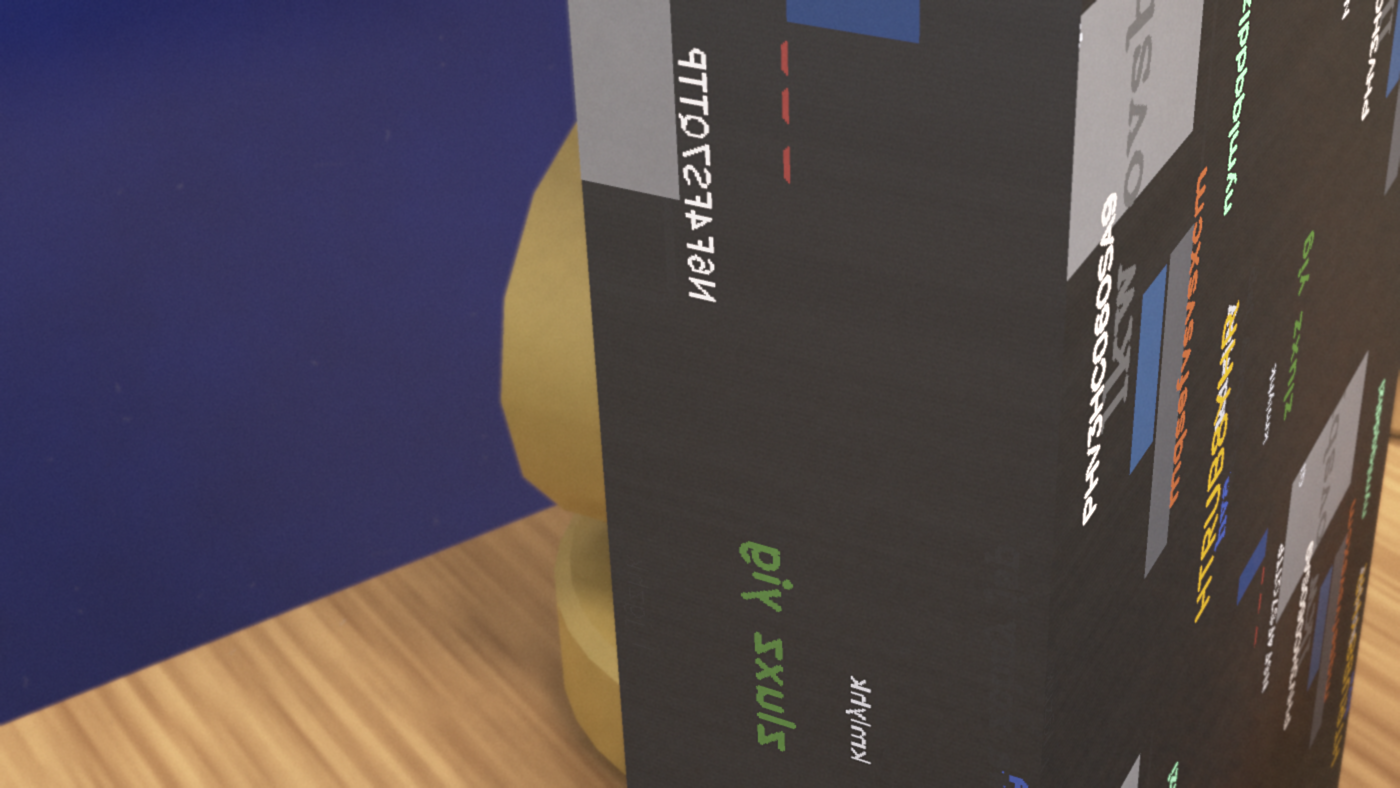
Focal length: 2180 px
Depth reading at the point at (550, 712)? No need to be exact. around 535 mm
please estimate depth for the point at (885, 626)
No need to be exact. around 242 mm
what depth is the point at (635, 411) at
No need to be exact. around 245 mm
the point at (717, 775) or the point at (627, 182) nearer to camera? the point at (627, 182)
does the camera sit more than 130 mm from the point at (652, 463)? yep
